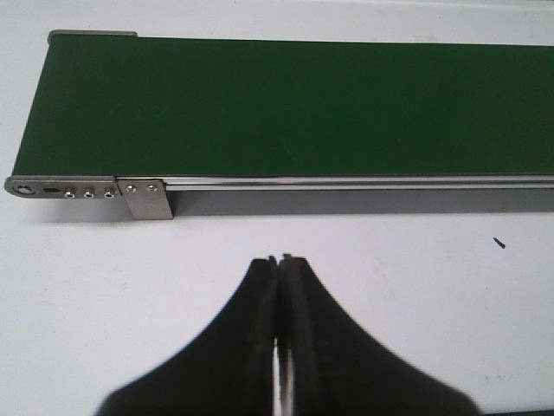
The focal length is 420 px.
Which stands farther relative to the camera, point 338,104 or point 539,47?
point 539,47

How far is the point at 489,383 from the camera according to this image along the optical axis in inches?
13.16

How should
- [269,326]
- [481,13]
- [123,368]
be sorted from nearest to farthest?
[269,326]
[123,368]
[481,13]

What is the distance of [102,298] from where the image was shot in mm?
345

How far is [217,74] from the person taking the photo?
15.04 inches

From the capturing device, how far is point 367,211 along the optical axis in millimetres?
402

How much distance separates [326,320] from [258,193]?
0.321 m

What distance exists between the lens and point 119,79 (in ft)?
1.216

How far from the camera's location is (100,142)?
0.338m

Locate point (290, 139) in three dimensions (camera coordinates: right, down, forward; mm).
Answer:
(11, -41, 354)

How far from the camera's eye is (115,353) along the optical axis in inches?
12.81

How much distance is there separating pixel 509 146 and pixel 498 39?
232 mm

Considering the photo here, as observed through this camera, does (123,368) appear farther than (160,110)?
No

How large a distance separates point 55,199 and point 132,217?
7.0 centimetres

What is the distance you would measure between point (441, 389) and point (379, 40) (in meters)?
0.509

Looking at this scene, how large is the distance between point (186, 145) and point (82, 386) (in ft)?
0.637

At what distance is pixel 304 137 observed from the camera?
356mm

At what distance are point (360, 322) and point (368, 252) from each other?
63 mm

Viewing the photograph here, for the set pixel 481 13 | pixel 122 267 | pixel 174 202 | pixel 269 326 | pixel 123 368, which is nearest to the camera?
pixel 269 326

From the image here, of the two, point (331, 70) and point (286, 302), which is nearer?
point (286, 302)

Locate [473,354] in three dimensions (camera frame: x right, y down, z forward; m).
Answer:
(0.157, 0.133, 0.344)

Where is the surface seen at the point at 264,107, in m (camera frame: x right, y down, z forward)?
(-0.012, -0.070, 0.369)

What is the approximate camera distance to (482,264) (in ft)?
1.258
